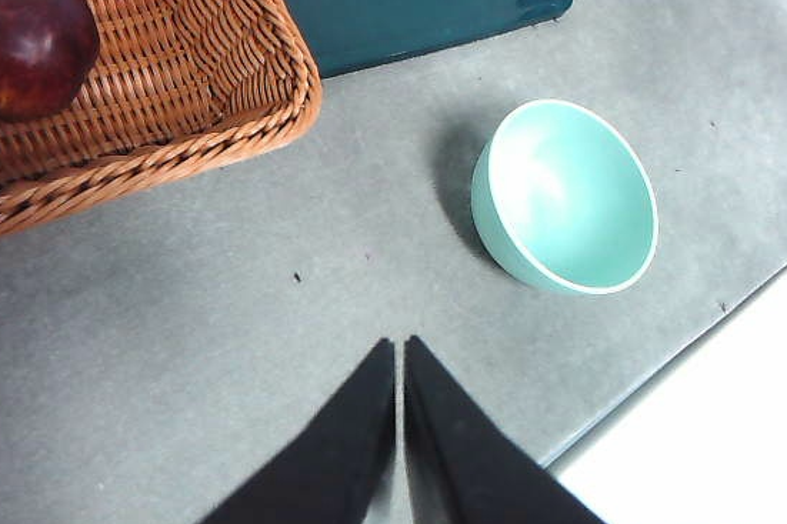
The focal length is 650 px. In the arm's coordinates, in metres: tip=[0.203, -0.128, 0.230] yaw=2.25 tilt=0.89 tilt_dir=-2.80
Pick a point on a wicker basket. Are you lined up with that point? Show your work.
Wicker basket: at (204, 102)
Where the gripper would land if it went straight down: (226, 458)
Error right in the image ≈ -0.036 m
Error up in the image ≈ 0.175 m
Image right, in the arm's axes = (cos(yaw), sin(yaw)) = (cos(2.25), sin(2.25)) = (-0.628, 0.778)
Image up, in the arm's axes = (-sin(yaw), cos(yaw)) = (-0.778, -0.628)
Move = error right × image right + error up × image up = -0.036 × (-0.628, 0.778) + 0.175 × (-0.778, -0.628) = (-0.114, -0.138) m
Goal = tip + move = (0.203, -0.128) + (-0.114, -0.138) = (0.089, -0.266) m
Distance to move = √((-0.114)² + (-0.138)²) = 0.179 m
Lined up (within 0.02 m)? 0.179 ≥ 0.02, so no
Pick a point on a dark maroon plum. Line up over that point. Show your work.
Dark maroon plum: at (17, 39)
Where the gripper would land if it went straight down: (226, 458)
Error right in the image ≈ -0.111 m
Error up in the image ≈ 0.144 m
Image right, in the arm's axes = (cos(yaw), sin(yaw)) = (cos(2.25), sin(2.25)) = (-0.628, 0.778)
Image up, in the arm's axes = (-sin(yaw), cos(yaw)) = (-0.778, -0.628)
Move = error right × image right + error up × image up = -0.111 × (-0.628, 0.778) + 0.144 × (-0.778, -0.628) = (-0.042, -0.177) m
Goal = tip + move = (0.203, -0.128) + (-0.042, -0.177) = (0.161, -0.305) m
Distance to move = √((-0.042)² + (-0.177)²) = 0.182 m
Lined up before the move (within 0.02 m)? 0.182 ≥ 0.02, so no
